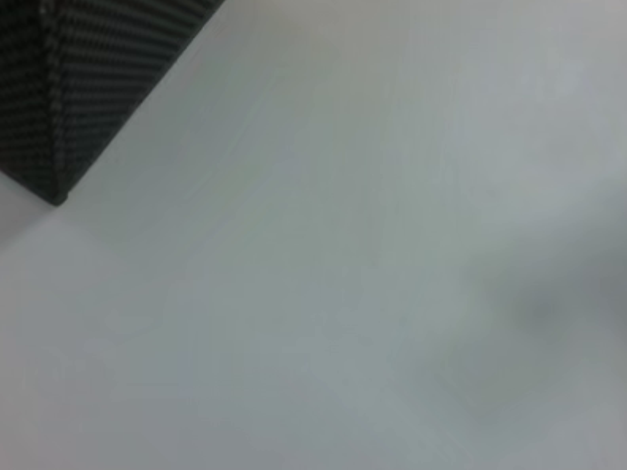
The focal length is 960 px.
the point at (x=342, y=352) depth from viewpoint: 0.21 meters
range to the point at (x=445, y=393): 0.21 meters
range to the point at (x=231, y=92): 0.22 meters
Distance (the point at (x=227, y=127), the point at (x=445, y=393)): 0.08 meters
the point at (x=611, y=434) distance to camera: 0.22 meters
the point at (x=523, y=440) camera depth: 0.21 meters
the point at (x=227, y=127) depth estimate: 0.22 meters
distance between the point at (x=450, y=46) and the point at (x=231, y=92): 0.06 meters
